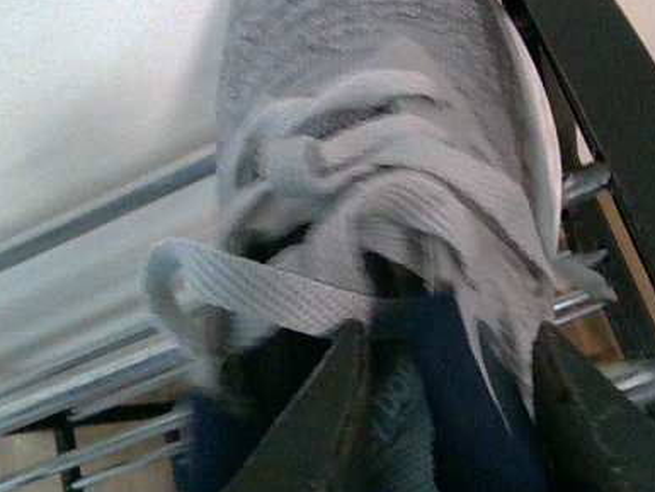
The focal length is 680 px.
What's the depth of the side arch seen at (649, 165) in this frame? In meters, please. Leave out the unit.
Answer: 0.126
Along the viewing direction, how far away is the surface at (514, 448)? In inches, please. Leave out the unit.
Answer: 3.0
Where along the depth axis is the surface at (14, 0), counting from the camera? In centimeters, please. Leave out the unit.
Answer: 19.6
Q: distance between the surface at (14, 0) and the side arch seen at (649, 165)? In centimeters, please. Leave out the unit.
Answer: 17.6
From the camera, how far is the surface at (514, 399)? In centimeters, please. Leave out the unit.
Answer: 8.2
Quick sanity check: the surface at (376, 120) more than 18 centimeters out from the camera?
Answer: No.
